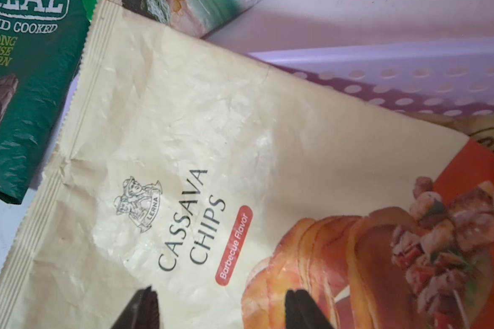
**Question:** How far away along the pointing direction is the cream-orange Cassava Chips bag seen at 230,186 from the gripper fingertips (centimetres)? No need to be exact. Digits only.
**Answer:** 7

